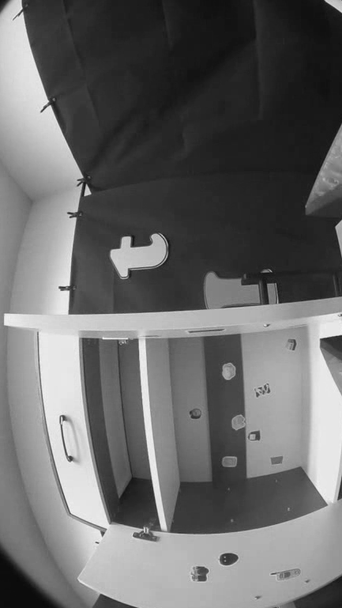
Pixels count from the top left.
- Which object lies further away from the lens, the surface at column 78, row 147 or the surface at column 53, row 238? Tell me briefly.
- The surface at column 53, row 238, it's more distant.
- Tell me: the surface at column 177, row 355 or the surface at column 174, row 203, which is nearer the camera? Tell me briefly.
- The surface at column 177, row 355 is nearer.
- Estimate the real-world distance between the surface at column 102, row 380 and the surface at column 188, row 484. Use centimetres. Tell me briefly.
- About 19.6 cm, straight-line.
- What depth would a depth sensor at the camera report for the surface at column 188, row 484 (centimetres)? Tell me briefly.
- Somewhere near 28.7 cm.
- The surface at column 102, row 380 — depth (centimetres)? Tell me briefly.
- 26.4 cm, roughly.
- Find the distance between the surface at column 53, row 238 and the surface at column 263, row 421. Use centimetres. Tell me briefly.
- 89.6 cm
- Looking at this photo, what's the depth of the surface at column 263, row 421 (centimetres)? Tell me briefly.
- Its depth is about 29.1 cm.
